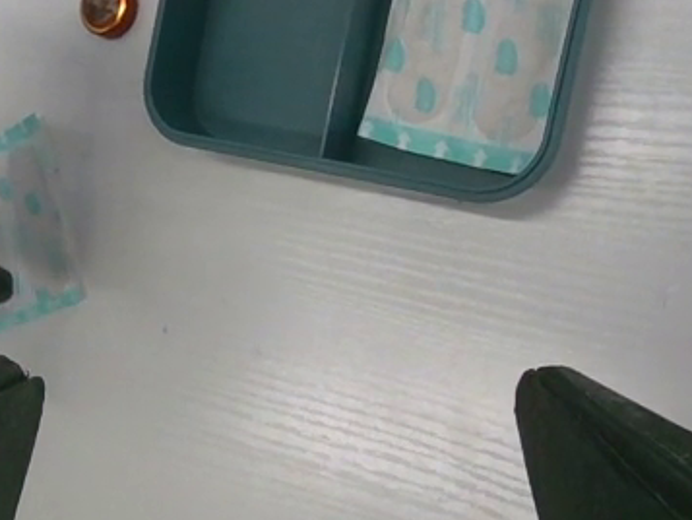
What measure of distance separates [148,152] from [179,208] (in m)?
0.029

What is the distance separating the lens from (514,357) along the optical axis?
0.953 feet

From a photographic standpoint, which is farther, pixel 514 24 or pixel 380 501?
pixel 380 501

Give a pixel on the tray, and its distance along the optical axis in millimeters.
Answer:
(258, 4), 328 millimeters

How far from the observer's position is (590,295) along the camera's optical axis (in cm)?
28.2

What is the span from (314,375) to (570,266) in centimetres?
10.2

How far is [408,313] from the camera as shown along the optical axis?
305mm

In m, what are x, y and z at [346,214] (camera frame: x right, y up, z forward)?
(0.000, 0.017, 0.314)

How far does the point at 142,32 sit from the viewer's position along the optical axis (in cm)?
35.0

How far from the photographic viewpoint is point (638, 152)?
0.906 ft

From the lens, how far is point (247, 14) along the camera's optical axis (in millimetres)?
330

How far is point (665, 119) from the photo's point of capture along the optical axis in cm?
27.3

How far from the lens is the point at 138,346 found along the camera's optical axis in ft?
1.146

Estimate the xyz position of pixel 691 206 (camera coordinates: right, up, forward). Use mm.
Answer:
(108, 17, 271)

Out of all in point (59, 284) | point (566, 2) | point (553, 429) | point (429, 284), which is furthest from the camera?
point (59, 284)

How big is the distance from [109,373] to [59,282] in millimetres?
48

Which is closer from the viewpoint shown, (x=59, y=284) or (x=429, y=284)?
(x=429, y=284)

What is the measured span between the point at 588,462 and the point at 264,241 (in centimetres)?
22.2
